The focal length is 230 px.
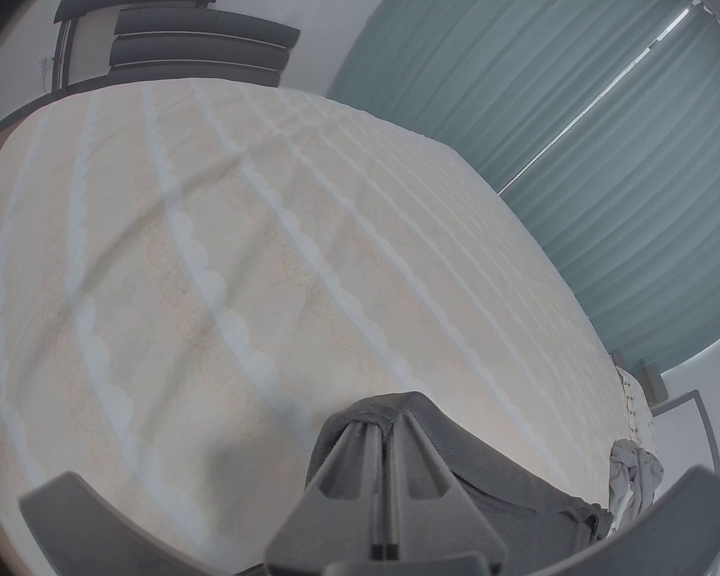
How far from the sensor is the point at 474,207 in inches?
19.77

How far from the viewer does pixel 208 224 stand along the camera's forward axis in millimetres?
143

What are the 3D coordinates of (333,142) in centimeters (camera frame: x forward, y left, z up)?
(30.9, 4.4, 21.9)

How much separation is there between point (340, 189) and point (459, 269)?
0.177 meters

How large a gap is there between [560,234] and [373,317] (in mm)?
1455

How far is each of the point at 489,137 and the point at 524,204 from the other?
0.460 metres

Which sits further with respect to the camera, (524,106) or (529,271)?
(524,106)

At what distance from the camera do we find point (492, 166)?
44.63 inches

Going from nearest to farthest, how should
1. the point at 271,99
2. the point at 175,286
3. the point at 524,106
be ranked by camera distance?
the point at 175,286 → the point at 271,99 → the point at 524,106

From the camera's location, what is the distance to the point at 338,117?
39.6 centimetres

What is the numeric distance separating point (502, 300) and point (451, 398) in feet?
0.678

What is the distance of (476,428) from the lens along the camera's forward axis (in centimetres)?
15.8

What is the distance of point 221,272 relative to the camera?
0.132 m

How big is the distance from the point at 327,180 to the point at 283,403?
0.735ft

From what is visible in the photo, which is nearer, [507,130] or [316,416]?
[316,416]

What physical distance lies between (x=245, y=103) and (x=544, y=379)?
1.967 feet

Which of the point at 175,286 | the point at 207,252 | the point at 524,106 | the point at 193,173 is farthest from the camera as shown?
the point at 524,106

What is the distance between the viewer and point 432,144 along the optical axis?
2.408ft

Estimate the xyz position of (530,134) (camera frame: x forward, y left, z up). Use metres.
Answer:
(0.908, -0.931, 0.878)

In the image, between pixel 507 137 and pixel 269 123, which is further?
pixel 507 137

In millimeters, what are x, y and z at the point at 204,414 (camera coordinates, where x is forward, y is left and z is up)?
(91, 78, -61)

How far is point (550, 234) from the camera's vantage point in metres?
1.045

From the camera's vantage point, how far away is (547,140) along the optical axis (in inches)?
33.77
